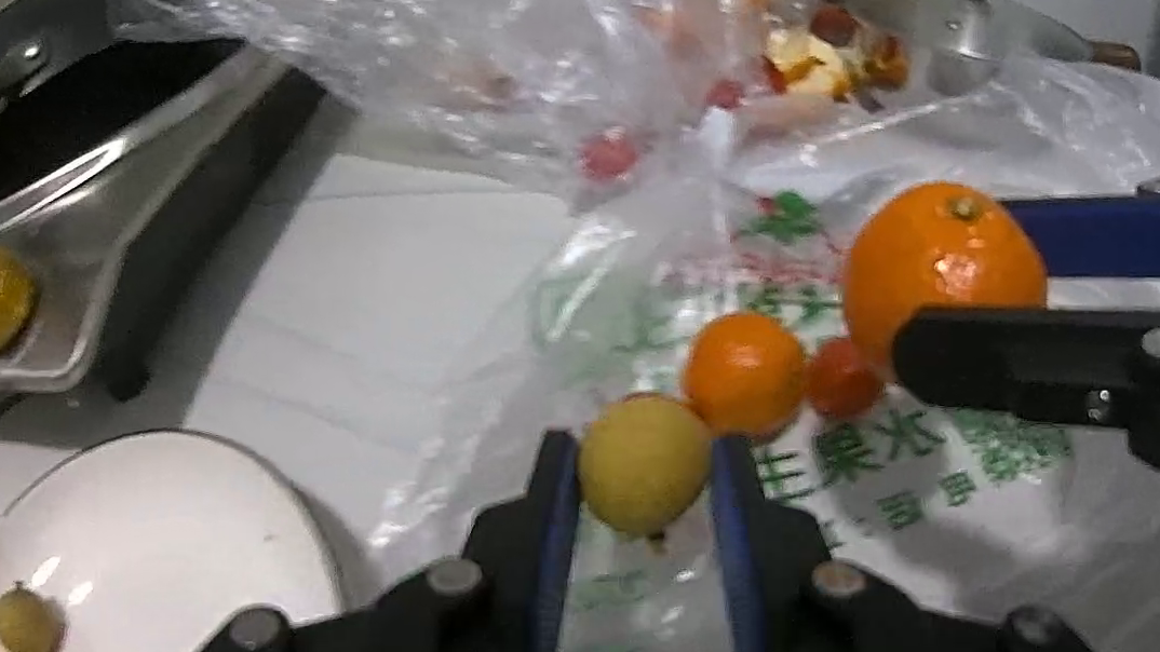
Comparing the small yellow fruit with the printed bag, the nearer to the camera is the small yellow fruit.
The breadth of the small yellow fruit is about 26 millimeters.
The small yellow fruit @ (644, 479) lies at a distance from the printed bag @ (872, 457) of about 121 millimeters.
